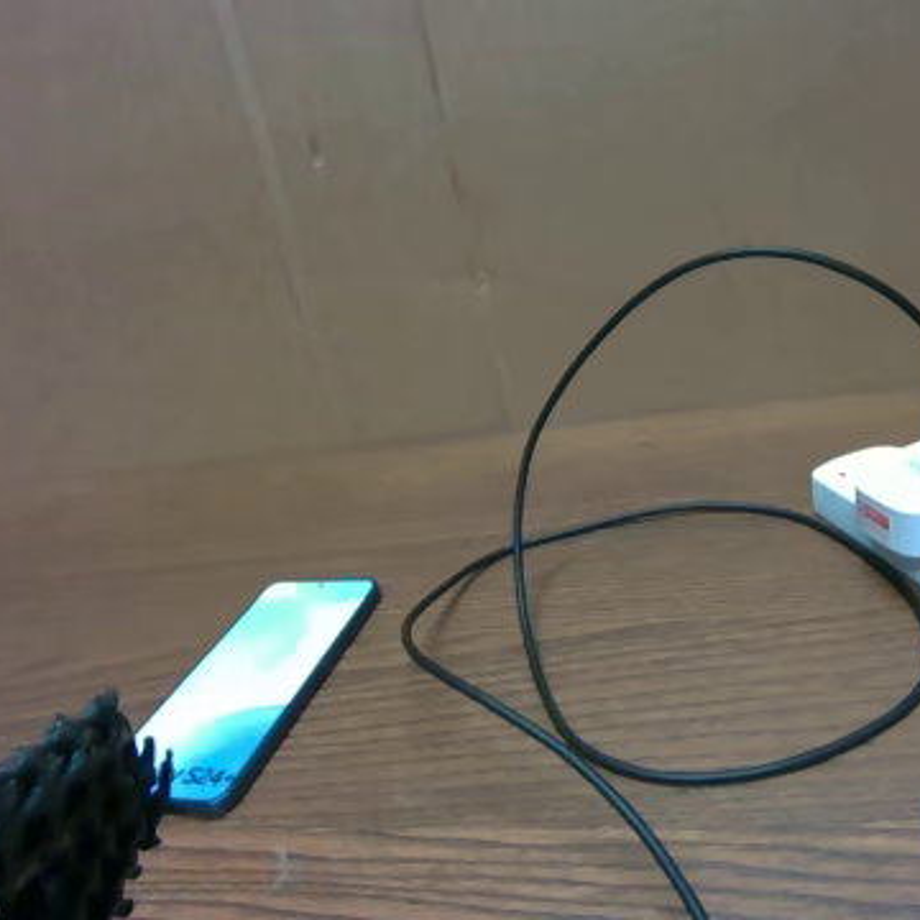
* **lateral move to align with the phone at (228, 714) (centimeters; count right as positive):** -16
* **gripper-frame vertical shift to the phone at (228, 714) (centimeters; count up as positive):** -20
